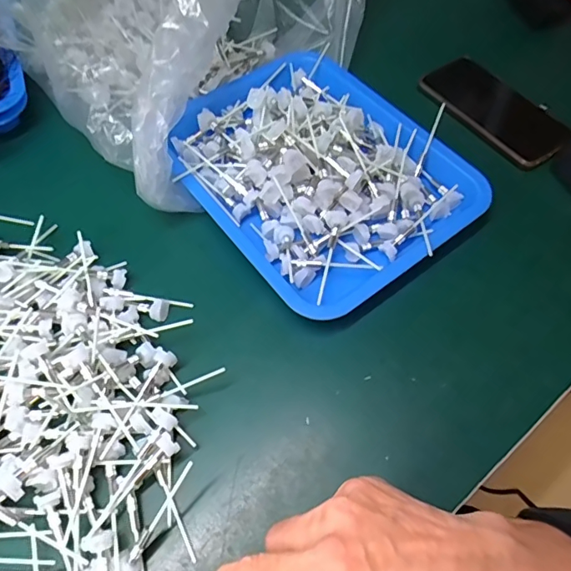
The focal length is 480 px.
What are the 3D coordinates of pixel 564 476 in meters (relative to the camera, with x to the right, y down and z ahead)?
(0.605, 0.414, 1.040)

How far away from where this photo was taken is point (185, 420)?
363 mm

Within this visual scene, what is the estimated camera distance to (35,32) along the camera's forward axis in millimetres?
527

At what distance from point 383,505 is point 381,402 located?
138mm

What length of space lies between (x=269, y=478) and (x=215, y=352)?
0.107m

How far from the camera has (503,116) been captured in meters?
0.552

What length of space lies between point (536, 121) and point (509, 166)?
3.20 inches

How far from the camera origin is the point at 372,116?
1.654 feet

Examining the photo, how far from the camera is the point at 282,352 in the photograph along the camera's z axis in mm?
387

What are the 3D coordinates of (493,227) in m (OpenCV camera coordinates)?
(0.192, -0.054, 0.443)

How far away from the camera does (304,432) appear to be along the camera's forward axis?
14.02 inches

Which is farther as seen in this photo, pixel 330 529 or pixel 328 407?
pixel 328 407

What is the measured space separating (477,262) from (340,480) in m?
0.227

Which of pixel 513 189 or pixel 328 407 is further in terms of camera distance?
pixel 513 189

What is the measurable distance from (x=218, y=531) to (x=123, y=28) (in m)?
0.491

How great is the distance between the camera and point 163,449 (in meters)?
0.326

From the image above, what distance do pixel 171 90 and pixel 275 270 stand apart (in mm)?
175

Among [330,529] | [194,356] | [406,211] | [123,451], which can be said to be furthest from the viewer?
[406,211]

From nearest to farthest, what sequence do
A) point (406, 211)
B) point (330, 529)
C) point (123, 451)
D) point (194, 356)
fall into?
point (330, 529), point (123, 451), point (194, 356), point (406, 211)

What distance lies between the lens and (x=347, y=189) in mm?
421

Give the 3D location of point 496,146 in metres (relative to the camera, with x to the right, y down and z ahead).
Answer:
(0.221, -0.146, 0.503)

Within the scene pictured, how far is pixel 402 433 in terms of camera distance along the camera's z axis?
0.358m

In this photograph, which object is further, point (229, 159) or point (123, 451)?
point (229, 159)
